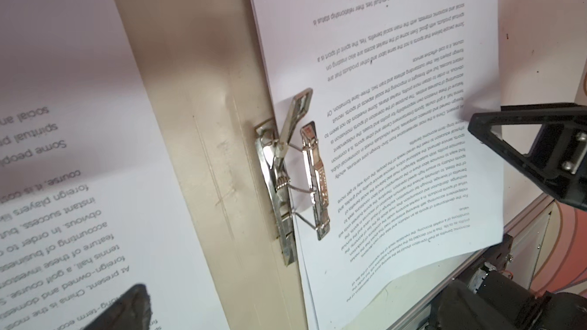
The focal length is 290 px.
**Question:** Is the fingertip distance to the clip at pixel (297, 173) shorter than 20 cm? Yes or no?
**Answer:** yes

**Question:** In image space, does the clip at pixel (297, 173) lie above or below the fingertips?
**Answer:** above

